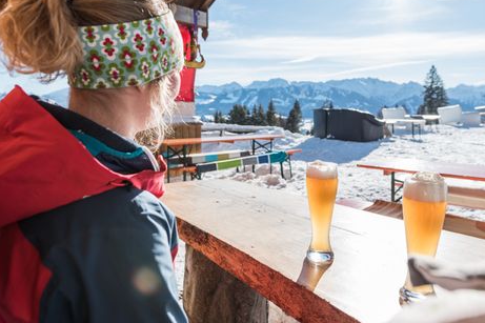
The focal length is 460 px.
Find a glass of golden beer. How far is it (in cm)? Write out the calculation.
Pixel: (423, 222)
Edge pixels: (415, 299), (427, 173)
Size in the image = √((427 - 415)² + (299 - 173)²) = 127 px
Real size ≈ 21.4 cm
Distance = focal length · real size / size in the image = 460 · 21.4 / 127 = 77.5 cm
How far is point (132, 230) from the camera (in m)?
0.621
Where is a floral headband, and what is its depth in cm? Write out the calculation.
Pixel: (128, 53)
Edge pixels: (69, 77), (180, 38)
Size in the image = √((180 - 69)² + (77 - 38)²) = 118 px
Real size ≈ 21.8 cm
Distance = focal length · real size / size in the image = 460 · 21.8 / 118 = 85.0 cm
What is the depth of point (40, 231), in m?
0.621
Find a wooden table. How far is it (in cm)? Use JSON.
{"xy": [283, 243], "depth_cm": 101.8}
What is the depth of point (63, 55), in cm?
78.8
